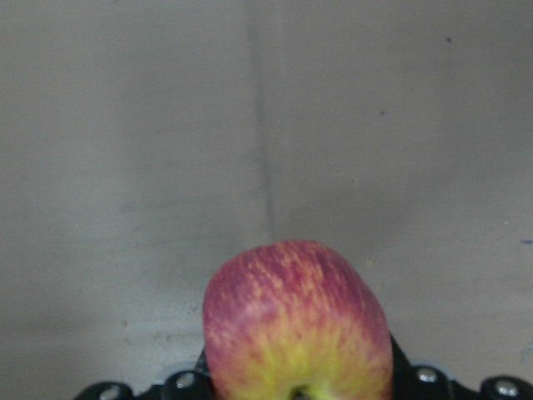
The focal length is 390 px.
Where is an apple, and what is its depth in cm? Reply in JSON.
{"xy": [296, 331], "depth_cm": 11.6}
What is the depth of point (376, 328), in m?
0.124
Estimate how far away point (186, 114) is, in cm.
20.8
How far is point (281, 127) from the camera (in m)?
0.207
